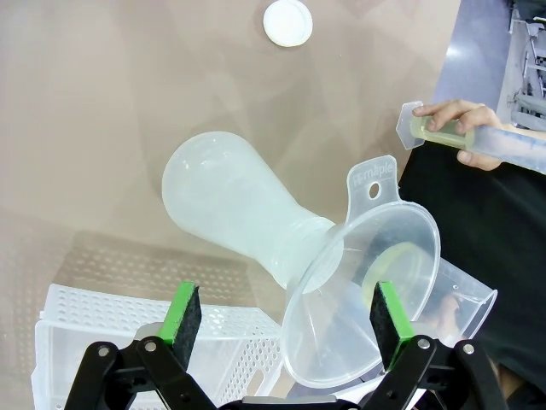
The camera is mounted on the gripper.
Operator: Point (461, 31): less than 0.9 meters from camera?
Robot: No
Operator: At what distance from the camera does point (223, 112) appear?
Robot: Around 0.287 meters
Operator: camera to point (505, 69) distance pls
Robot: Around 2.386 meters
